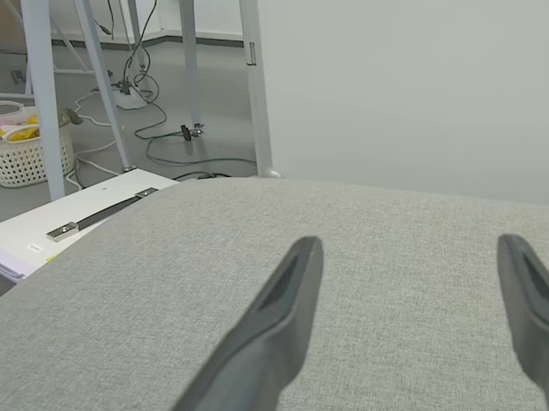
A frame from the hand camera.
pixel (78, 302)-pixel (411, 324) closer to camera: Pixel (411, 324).
closer one (pixel (412, 329), pixel (99, 129)): Pixel (412, 329).
which farther pixel (345, 212) or pixel (114, 354): Pixel (345, 212).
pixel (99, 129) ↔ pixel (411, 324) distance: 165.8 centimeters.
pixel (341, 256) range from camera: 35.1 centimeters.
estimated 3D distance, pixel (412, 329) to pixel (345, 212): 16.5 centimeters.
